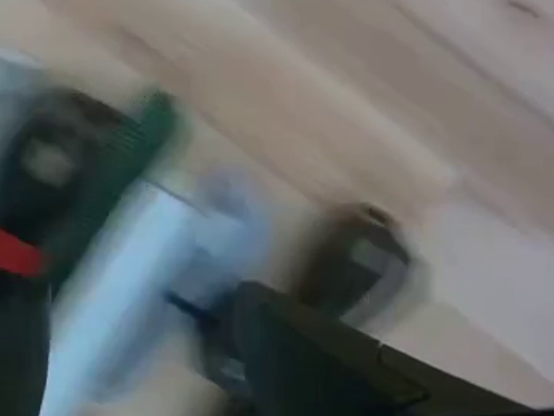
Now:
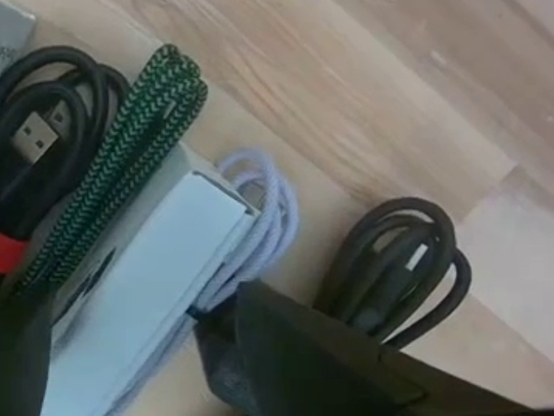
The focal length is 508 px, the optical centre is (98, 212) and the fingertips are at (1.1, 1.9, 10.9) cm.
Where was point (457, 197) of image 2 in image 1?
[410, 205]
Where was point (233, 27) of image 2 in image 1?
[214, 71]
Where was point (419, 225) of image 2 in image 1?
[373, 228]
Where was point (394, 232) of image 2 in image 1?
[356, 236]
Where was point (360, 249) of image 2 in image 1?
[328, 249]
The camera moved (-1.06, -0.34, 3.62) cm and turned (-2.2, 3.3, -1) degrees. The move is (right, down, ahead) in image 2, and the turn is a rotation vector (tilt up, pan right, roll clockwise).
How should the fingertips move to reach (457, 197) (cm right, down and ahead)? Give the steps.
In image 1: (410, 205)
Lens distortion: small
With the camera's turn undone = (410, 205) rotated by (2.2, -3.3, 1) degrees = (372, 191)
Disparity in x = 372 - 457 = -85 px
Pixels from centre = 372 - 98 = 274 px
Depth = (focal length * move right - pixels from centre * move ahead) / disparity = (508 * (-1.06) - 274 * 3.62) / (-85) = (-538.48 - 991.88) / (-85) = -1530.36 / (-85) = 18.0 cm
Right of the camera ≈ 12.9 cm
Down from the camera ≈ -0.5 cm
Offset = (right, down, depth) - fingertips = (12.9, -0.5, 18.0) - (1.1, 1.9, 10.9) = (11.8, -2.4, 7.1) cm
Between the fingers? no
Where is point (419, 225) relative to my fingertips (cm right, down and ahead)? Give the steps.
In image 1: (373, 228)
Lens distortion: small
With the camera's turn undone = (373, 228) rotated by (2.2, -3.3, 1) degrees = (336, 213)
Disparity in x = 336 - 419 = -83 px
Pixels from centre = 336 - 98 = 238 px
Depth = (focal length * move right - pixels from centre * move ahead) / disparity = (508 * (-1.06) - 238 * 3.62) / (-83) = (-538.48 - 861.56) / (-83) = -1400.04 / (-83) = 16.9 cm
Right of the camera = (x - centre x) * depth / focal length = (419 - 98) * 16.9 / 508 = 10.7 cm
Down from the camera = (y - centre y) * depth / focal length = (225 - 212) * 16.9 / 508 = 0.4 cm
Offset = (right, down, depth) - fingertips = (10.7, 0.4, 16.9) - (1.1, 1.9, 10.9) = (9.6, -1.5, 6.0) cm
Between the fingers? no
